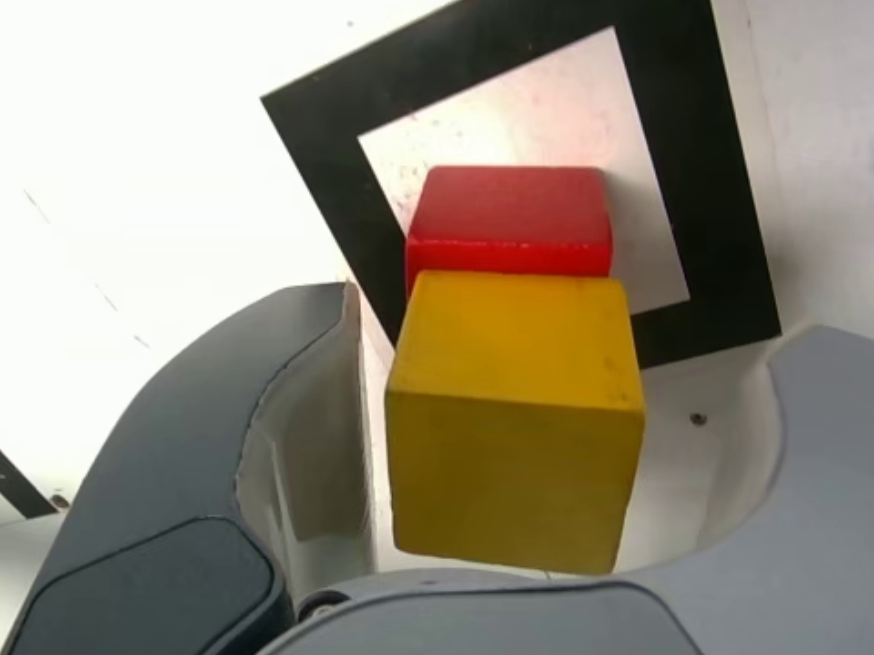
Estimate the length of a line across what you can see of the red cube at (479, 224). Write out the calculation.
True size ≈ 4.1 cm
Edge pixels: (409, 230), (609, 214)
Apparent size = √((609 - 409)² + (230 - 214)²) = 201 px
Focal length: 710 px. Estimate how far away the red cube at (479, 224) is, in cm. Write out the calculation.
Distance from the camera = focal length · true size / apparent size = 710 · 4.1 / 201 = 14.5 cm
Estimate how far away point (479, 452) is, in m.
0.114
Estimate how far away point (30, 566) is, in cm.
32.4
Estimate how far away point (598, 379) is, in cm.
11.0
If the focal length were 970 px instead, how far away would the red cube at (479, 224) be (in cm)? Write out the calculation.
Distance from the camera = focal length · true size / apparent size = 970 · 4.1 / 201 = 19.8 cm
